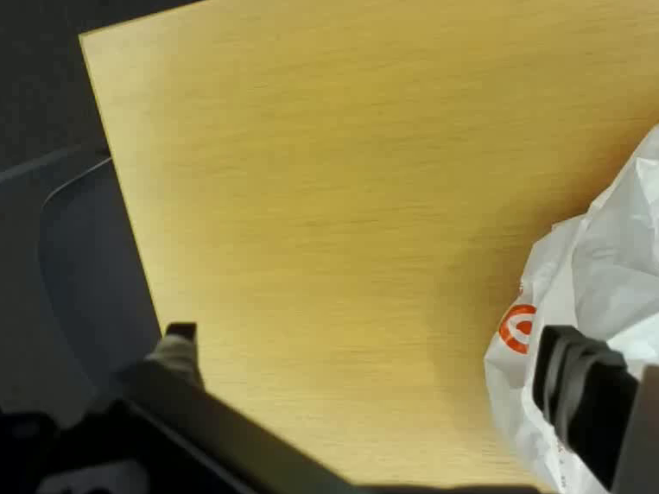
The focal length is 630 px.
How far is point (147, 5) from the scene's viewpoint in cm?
136.3

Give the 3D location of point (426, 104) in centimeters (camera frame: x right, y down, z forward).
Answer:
(7.1, -10.6, 49.0)

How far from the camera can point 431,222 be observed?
1.704 ft

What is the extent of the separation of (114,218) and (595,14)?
0.632 m

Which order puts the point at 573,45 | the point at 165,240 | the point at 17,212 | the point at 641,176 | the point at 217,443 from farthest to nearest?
the point at 17,212, the point at 165,240, the point at 573,45, the point at 641,176, the point at 217,443

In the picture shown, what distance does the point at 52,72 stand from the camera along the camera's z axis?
1.445 m

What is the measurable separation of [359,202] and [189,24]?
196mm

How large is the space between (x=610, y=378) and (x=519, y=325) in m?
0.351

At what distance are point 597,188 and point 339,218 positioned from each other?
0.625 ft

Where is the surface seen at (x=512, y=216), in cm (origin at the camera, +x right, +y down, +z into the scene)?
(13.9, -2.3, 50.9)

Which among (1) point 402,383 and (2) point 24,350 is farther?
(2) point 24,350

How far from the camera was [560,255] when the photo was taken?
45.0cm

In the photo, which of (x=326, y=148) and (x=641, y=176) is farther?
(x=326, y=148)

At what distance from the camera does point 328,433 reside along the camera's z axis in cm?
59.2

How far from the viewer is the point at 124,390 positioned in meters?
0.111

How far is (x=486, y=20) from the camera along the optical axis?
466mm

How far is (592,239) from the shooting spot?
0.384 meters

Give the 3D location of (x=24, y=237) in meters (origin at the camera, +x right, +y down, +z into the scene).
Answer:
(-0.806, -0.025, 1.594)

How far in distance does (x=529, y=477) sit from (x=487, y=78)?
1.134 ft

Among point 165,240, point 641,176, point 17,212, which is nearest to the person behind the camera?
point 641,176

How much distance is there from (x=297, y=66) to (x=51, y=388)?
5.148ft

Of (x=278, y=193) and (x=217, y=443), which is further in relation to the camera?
(x=278, y=193)

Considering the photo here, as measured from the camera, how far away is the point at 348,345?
56.5 cm
